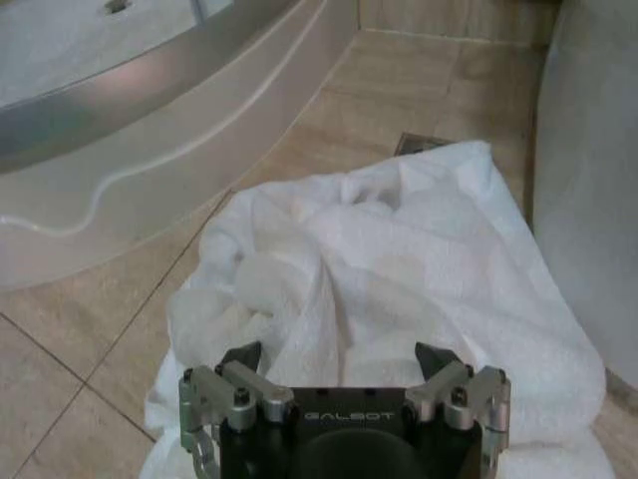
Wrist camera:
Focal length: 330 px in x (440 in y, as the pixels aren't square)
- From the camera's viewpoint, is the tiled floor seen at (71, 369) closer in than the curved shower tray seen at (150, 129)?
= yep
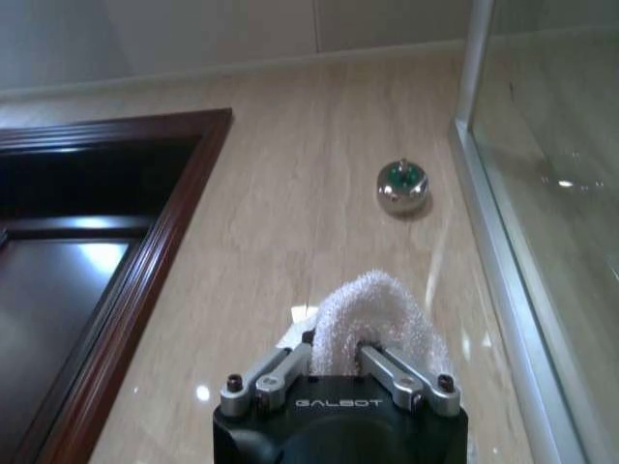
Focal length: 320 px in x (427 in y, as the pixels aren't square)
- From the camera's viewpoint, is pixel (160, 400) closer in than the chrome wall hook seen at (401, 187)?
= yep
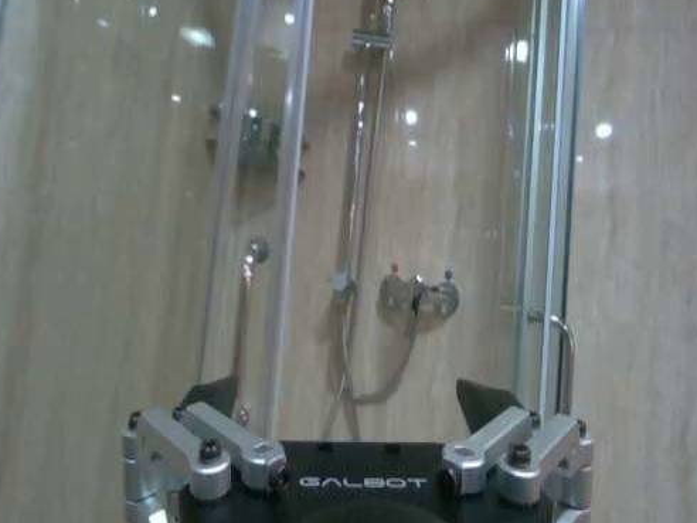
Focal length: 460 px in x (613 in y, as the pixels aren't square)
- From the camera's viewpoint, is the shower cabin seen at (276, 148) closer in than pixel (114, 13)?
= yep
